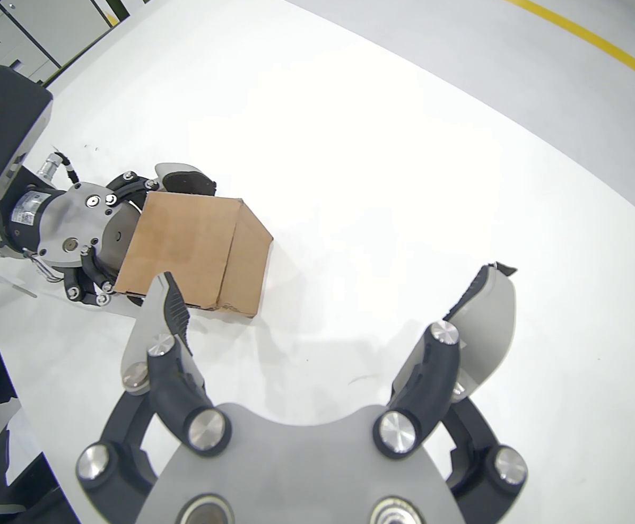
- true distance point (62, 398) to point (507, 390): 42.8 cm
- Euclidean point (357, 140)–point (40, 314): 41.6 cm
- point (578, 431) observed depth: 18.4 cm
